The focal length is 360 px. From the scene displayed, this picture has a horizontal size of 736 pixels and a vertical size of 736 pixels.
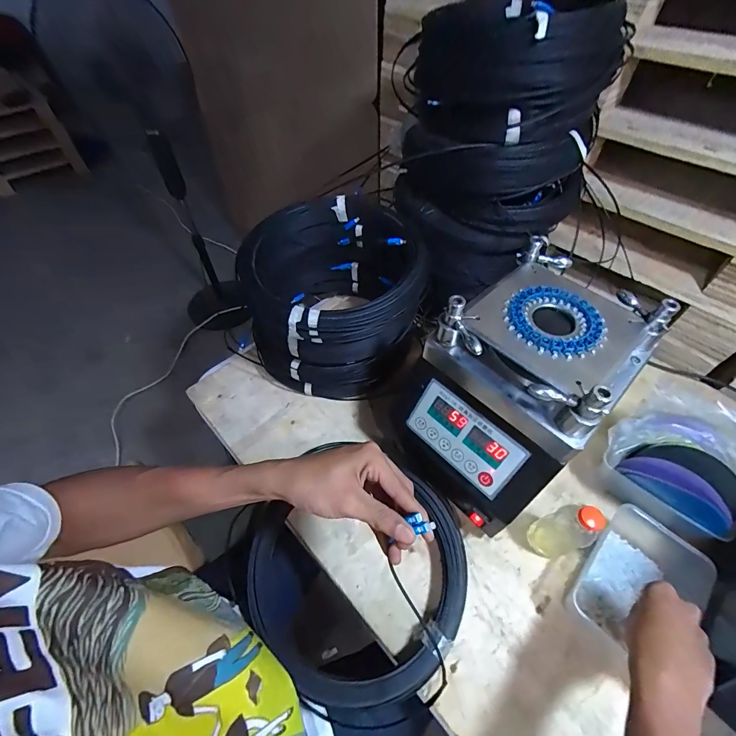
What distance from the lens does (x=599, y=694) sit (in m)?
0.432

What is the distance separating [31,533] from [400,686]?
0.408 meters

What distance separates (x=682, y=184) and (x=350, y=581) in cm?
100.5

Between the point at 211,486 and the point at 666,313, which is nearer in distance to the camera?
the point at 211,486

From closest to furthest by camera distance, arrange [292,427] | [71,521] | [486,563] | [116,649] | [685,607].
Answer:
[116,649]
[71,521]
[685,607]
[486,563]
[292,427]

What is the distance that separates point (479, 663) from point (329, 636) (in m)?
0.626

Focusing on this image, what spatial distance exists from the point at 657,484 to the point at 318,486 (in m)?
0.492

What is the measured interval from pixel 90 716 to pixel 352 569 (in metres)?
0.362

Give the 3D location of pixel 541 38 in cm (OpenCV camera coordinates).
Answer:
(23.5, -44.7, 48.1)

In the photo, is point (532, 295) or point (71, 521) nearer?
point (71, 521)

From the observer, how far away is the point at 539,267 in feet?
1.666

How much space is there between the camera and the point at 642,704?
11.72 inches

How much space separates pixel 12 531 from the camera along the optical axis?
262 mm

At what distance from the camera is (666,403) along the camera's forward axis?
531mm

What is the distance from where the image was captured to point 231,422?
65.2 centimetres

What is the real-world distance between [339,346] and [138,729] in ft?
1.439

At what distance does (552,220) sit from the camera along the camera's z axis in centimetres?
65.5

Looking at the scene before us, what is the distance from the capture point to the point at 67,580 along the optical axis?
0.738 ft

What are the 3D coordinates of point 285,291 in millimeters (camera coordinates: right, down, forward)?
(-195, -182, 840)

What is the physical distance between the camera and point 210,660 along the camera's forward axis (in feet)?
0.916

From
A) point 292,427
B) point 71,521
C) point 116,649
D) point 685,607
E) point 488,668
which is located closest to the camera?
point 116,649

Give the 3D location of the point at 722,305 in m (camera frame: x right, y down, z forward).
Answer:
(0.739, -0.130, 0.740)

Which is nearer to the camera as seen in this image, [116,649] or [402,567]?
[116,649]
